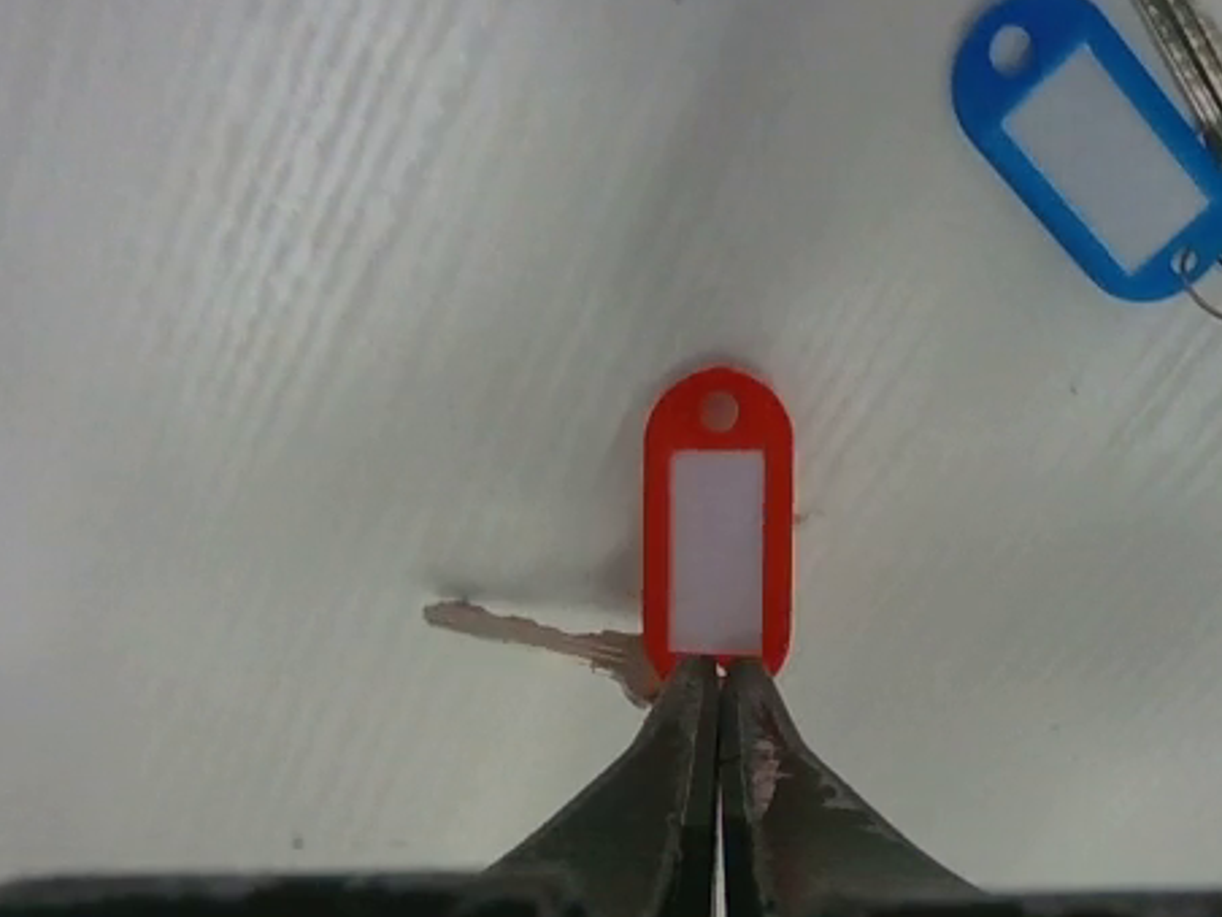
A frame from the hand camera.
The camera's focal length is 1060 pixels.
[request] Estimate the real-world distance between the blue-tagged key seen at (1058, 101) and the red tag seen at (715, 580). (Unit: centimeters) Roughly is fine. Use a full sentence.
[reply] Measured point to point, the blue-tagged key seen at (1058, 101) and the red tag seen at (715, 580) are 8 cm apart.
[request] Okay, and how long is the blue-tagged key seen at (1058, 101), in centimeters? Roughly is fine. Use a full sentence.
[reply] Lengthwise, the blue-tagged key seen at (1058, 101) comes in at around 5 cm.
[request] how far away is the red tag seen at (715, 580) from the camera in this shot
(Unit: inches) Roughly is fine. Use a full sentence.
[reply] In camera coordinates, the red tag seen at (715, 580) has a depth of 6 in.
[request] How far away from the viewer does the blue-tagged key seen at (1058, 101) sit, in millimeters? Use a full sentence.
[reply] The distance from the camera to the blue-tagged key seen at (1058, 101) is 142 mm.
